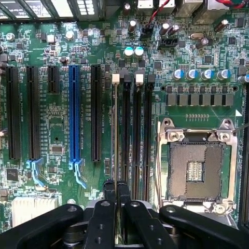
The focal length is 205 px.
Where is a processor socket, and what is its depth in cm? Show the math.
Location: (197, 168)
Edge pixels: (194, 200), (197, 142)
Apparent size = √((197 − 194)² + (200 − 142)²) = 58 px
Real size ≈ 5.7 cm
Distance = focal length × real size / apparent size = 205 × 5.7 / 58 = 20.1 cm
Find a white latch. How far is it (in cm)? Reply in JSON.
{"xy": [116, 79], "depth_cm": 17.8}
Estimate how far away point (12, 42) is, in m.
0.197
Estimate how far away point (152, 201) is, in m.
0.201
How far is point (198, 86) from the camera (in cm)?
19.0
